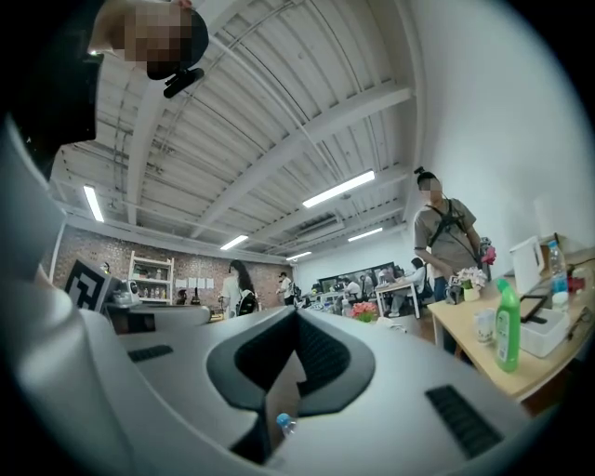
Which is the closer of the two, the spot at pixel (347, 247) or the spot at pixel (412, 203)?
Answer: The spot at pixel (412, 203).
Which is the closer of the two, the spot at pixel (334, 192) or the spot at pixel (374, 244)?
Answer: The spot at pixel (334, 192).
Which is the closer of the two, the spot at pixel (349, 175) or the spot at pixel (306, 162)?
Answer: The spot at pixel (306, 162).
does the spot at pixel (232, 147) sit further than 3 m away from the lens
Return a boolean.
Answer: False
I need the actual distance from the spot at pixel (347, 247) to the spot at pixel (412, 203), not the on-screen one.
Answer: Approximately 2.80 m.
